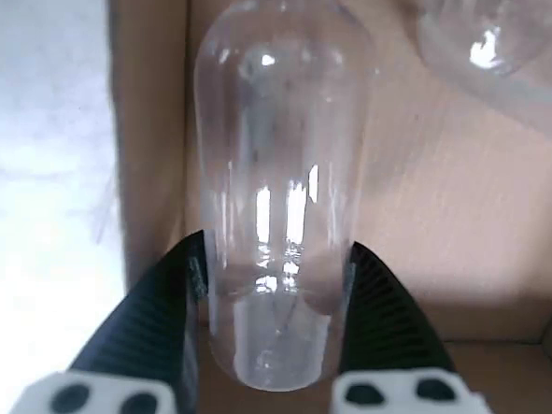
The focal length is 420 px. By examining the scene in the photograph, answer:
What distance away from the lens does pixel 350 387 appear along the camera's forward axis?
0.08 meters

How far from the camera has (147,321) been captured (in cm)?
9.9

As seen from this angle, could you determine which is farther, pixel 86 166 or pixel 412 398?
pixel 86 166

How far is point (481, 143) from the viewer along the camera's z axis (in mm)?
161

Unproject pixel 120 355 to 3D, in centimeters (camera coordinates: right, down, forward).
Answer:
(-3.2, 3.1, 8.8)

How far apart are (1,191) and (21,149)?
0.02m

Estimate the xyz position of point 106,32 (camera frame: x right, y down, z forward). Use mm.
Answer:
(-48, -49, 120)

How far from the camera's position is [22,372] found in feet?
0.58

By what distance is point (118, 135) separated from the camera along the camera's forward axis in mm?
132

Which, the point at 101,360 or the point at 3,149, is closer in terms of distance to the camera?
the point at 101,360

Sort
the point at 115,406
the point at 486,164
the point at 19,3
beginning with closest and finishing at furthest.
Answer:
the point at 115,406
the point at 19,3
the point at 486,164

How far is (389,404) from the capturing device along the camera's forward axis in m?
0.07

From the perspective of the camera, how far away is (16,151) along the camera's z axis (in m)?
0.13

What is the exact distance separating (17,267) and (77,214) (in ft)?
0.11

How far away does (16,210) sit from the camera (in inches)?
5.58

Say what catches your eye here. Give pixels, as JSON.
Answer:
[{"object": "brown cardboard box", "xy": [424, 217]}]

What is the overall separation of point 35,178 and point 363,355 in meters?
0.12

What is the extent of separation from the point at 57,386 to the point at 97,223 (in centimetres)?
7.8
